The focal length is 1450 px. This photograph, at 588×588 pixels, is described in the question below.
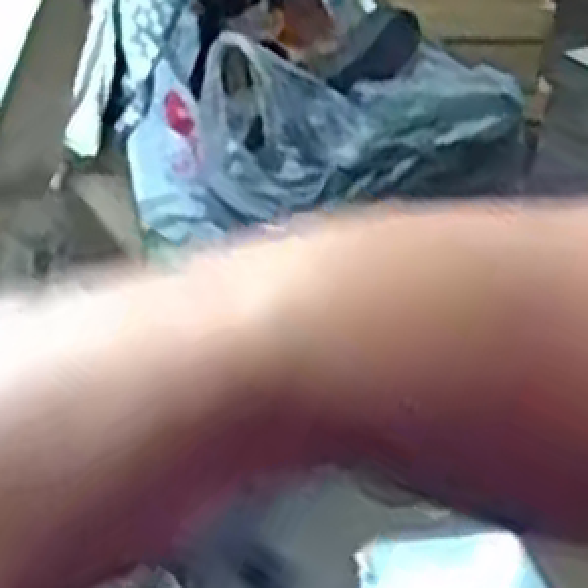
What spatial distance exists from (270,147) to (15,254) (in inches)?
27.23

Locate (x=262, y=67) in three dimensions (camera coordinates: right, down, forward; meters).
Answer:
(-0.036, -0.256, 1.646)

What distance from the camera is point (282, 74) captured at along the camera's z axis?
162.7cm

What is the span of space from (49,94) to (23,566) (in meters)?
0.704

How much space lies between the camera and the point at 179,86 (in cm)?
179.6

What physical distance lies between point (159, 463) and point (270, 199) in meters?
1.365

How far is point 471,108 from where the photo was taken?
162.3cm

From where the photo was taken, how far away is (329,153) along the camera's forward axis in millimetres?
1602

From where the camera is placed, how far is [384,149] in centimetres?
160.2

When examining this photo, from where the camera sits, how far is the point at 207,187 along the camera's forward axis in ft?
5.606

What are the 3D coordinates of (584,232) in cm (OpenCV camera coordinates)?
(5.7, -1.2, 28.5)

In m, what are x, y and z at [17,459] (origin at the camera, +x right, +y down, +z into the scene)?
(-0.049, 0.029, 0.256)

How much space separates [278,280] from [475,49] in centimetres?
169.1

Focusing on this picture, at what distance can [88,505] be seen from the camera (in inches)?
10.33

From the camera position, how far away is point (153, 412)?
259 mm

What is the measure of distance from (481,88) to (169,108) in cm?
40.0

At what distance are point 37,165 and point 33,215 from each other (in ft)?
0.119

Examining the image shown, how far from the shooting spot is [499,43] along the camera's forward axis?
1.907m
